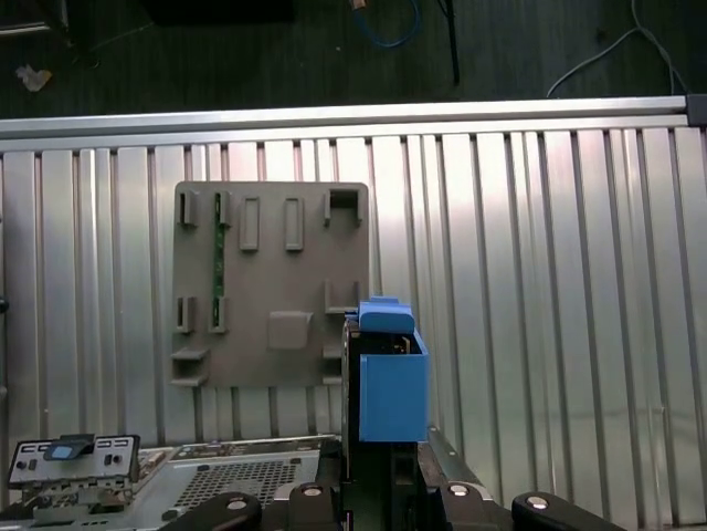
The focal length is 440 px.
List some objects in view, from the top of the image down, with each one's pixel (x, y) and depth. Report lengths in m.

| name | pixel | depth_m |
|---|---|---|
| blue cable | [359, 18] | 1.351 |
| crumpled paper scrap | [34, 81] | 1.272 |
| gray plastic tray | [266, 276] | 0.461 |

